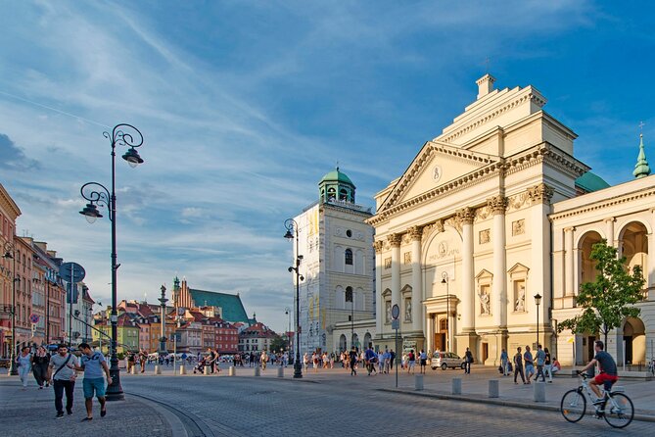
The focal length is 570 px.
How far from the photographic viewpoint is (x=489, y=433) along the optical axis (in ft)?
38.3

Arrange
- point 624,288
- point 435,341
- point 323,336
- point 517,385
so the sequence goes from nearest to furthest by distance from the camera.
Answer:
point 517,385 < point 624,288 < point 435,341 < point 323,336

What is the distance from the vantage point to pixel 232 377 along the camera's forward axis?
36156 mm

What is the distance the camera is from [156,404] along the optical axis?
57.9ft

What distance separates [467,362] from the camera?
36.3 m

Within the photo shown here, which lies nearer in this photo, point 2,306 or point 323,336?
point 2,306

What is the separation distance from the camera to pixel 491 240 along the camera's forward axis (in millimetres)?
45656

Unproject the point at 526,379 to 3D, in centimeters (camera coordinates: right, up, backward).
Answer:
(957, -776, -2744)

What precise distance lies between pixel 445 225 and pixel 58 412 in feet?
135

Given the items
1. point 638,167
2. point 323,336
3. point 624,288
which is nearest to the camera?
point 624,288

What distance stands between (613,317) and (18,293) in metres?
55.5

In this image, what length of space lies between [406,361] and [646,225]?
61.5 feet

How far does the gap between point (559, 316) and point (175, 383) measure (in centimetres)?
2606

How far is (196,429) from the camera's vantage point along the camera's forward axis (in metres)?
12.2

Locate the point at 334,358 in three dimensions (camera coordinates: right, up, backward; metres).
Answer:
(0.84, -17.07, -69.69)

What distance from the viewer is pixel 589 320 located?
1207 inches

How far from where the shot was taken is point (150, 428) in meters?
11.7

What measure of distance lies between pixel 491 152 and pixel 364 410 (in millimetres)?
35442

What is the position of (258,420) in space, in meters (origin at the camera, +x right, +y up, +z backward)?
(-1.66, -4.89, -13.79)

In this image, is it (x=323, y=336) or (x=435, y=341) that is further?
(x=323, y=336)

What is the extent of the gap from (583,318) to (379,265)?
98.4ft

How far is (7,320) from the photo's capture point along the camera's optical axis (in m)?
53.9
